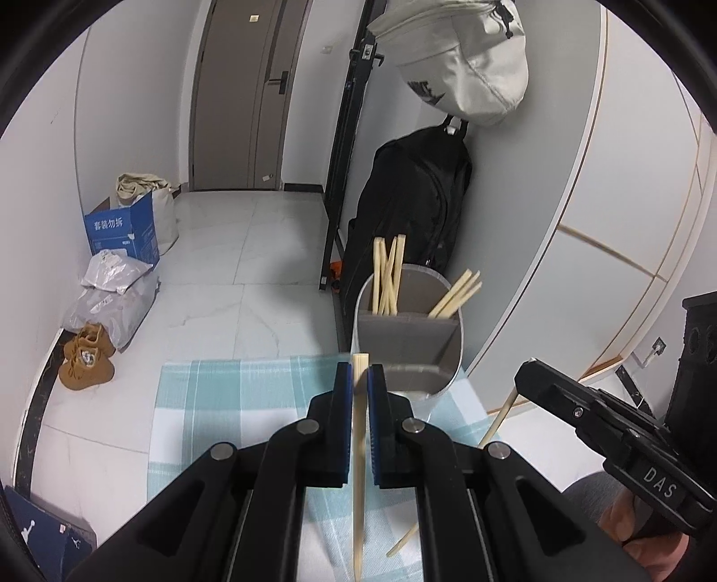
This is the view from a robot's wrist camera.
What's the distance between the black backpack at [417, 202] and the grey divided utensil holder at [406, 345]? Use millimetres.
238 millimetres

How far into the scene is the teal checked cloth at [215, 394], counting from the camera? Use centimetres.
30.2 centimetres

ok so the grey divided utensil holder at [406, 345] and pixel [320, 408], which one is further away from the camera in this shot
the grey divided utensil holder at [406, 345]

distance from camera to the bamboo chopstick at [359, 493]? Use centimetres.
10.7 centimetres

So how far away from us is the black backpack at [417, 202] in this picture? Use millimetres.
400 millimetres

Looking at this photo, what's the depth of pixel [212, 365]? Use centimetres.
33.4 centimetres

